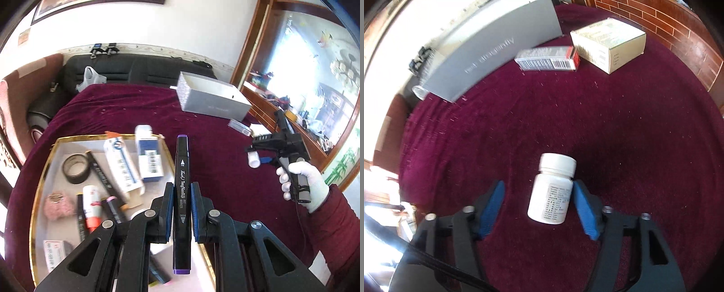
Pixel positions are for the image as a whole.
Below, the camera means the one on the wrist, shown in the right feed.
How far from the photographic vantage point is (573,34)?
0.139 m

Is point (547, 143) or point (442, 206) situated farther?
point (442, 206)

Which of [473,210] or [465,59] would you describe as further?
[465,59]

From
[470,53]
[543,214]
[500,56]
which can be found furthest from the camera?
[500,56]

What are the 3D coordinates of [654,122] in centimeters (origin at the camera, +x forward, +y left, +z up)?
(10.8, -12.7, 2.8)

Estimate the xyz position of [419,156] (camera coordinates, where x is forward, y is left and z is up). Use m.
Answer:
(0.278, 0.319, -0.024)

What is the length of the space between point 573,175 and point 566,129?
5.5 centimetres

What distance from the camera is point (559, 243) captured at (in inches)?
4.40

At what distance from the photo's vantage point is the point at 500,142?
0.175 meters

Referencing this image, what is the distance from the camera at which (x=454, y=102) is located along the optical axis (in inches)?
10.34

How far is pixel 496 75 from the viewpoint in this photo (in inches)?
9.08

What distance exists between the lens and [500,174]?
0.160 meters

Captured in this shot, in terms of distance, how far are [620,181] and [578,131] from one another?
67 millimetres

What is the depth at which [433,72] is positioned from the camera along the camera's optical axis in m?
0.165

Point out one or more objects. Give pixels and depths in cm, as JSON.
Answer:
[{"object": "maroon cloth", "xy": [611, 134], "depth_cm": 12.5}, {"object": "small red-and-white carton", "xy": [547, 59], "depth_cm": 15.9}, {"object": "long grey box", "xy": [490, 51], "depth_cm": 18.6}, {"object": "cream box", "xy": [609, 42], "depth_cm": 11.0}, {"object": "white pill bottle", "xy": [553, 190], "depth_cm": 10.1}]

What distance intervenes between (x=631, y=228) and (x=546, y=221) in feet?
0.207

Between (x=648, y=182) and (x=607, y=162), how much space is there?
48 mm

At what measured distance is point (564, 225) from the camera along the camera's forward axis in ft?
0.382
